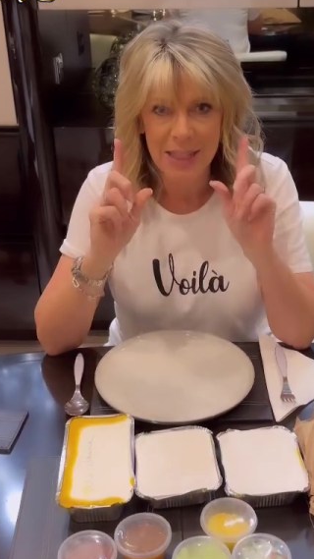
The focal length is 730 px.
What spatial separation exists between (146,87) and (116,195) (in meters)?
0.25

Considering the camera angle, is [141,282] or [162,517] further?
[141,282]

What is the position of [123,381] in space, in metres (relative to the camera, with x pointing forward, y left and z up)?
(1.30, 0.06, -0.18)

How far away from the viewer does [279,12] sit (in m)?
2.74

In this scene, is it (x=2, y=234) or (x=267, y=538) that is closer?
(x=267, y=538)

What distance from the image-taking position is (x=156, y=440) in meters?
1.13

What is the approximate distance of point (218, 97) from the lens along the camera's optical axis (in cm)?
144

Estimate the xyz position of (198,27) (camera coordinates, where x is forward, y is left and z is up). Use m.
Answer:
(1.48, -0.08, 0.50)

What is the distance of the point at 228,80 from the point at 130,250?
40cm

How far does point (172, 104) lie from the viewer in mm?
1429

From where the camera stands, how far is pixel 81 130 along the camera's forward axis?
2.60 metres

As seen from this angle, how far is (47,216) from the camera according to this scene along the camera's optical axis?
106 inches

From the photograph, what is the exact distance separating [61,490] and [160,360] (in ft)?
1.32

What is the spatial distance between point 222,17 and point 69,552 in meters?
2.24

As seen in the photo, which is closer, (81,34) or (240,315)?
(240,315)

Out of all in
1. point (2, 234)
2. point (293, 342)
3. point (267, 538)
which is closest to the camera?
point (267, 538)

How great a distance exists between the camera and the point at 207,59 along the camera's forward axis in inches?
55.8

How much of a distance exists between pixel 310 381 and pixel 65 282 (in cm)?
51

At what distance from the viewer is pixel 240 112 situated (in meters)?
1.50

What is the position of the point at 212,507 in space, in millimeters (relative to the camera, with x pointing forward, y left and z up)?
(986, -76, -311)

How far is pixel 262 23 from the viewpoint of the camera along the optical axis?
9.05 ft

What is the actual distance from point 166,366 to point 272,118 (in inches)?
58.3

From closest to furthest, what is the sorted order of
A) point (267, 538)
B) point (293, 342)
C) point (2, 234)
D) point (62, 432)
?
1. point (267, 538)
2. point (62, 432)
3. point (293, 342)
4. point (2, 234)
